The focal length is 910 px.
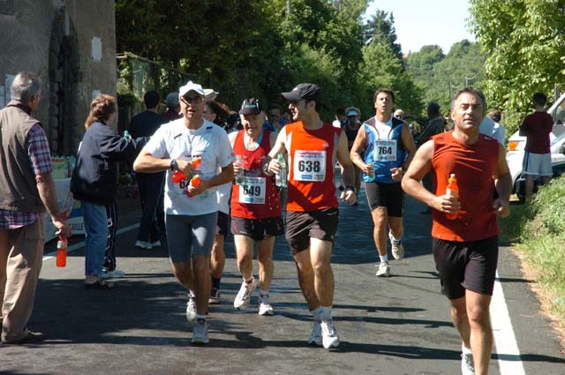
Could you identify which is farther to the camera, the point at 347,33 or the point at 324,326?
the point at 347,33

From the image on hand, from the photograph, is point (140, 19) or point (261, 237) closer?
point (261, 237)

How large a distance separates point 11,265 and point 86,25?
1383cm

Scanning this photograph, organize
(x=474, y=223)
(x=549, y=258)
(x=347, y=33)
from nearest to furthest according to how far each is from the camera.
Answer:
(x=474, y=223) < (x=549, y=258) < (x=347, y=33)

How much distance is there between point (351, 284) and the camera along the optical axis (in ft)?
32.1

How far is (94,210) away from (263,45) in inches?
1143

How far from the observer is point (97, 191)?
935cm

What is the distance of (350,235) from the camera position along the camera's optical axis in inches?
556

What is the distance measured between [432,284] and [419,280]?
28 centimetres

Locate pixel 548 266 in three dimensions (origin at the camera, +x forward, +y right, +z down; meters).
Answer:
(9.80, 2.86, 0.85)

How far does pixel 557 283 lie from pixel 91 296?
463cm

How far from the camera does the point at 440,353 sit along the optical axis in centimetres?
681

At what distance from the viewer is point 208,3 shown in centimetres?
2661

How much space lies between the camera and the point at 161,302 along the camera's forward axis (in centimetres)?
862

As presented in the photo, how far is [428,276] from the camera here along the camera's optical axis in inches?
409

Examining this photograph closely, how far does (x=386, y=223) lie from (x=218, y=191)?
8.43 feet

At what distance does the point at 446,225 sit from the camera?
19.1 feet

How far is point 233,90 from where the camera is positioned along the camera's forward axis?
3781 cm

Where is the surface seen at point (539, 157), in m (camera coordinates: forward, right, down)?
(16.83, 4.75, -0.55)

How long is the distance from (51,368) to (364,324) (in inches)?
110

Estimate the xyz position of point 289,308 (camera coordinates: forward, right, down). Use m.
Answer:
(8.45, 0.06, 1.12)

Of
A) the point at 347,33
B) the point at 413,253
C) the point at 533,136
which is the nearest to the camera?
the point at 413,253

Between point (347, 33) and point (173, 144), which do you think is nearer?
point (173, 144)
